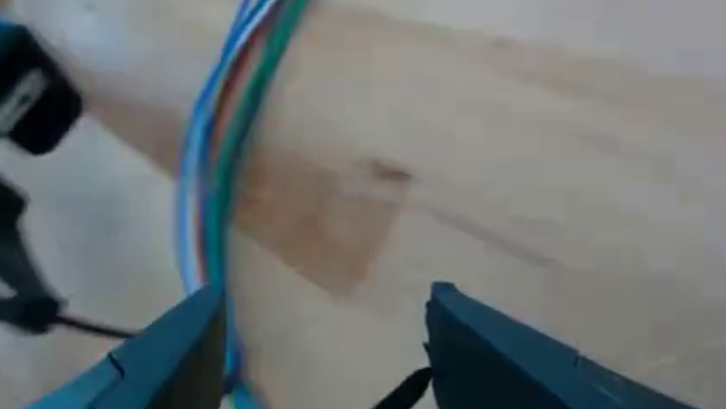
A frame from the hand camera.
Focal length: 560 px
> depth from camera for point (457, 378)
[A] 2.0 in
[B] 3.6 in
B
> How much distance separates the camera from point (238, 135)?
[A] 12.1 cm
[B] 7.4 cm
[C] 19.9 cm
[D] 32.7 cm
C
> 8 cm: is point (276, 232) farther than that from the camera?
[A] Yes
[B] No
A
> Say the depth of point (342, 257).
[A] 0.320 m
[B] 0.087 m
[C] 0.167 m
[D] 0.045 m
C
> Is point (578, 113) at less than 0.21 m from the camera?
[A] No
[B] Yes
B
